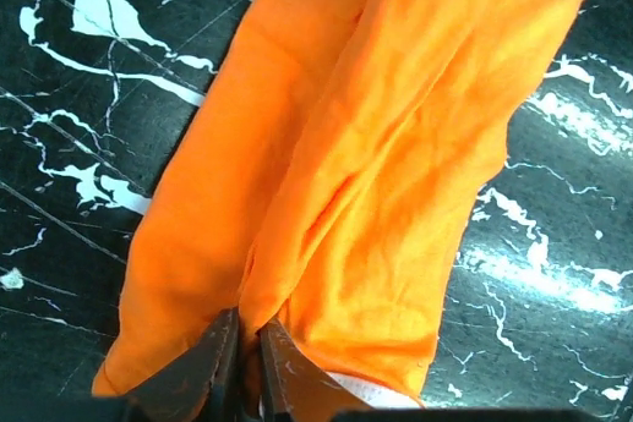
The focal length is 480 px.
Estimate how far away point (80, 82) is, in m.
0.13
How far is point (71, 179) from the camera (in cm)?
13.8
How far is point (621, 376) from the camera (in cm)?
21.2
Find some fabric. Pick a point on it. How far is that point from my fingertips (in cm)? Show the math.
Where the fingertips would meet: at (247, 325), depth: about 14.9 cm
Fabric: at (332, 162), depth: about 12.8 cm
Forward = object depth - fingertip depth = 12.8 - 14.9 = -2.1 cm
Right of the fingertips: about 2.3 cm
Down from the fingertips: about -4.7 cm
Straight-line distance = sqrt(forward^2 + right^2 + down^2) = sqrt((-2.1)^2 + 2.3^2 + (-4.7)^2) = 5.6 cm
